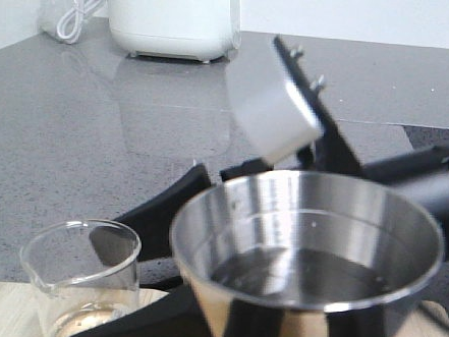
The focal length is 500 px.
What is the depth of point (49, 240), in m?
0.232
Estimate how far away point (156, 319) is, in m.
0.191
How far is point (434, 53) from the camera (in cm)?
113.9
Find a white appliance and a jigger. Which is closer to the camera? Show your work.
White appliance: at (191, 30), depth ≈ 80.9 cm
Jigger: at (306, 265), depth ≈ 11.4 cm
Compare the depths: 11.4 < 80.9
Closer: jigger
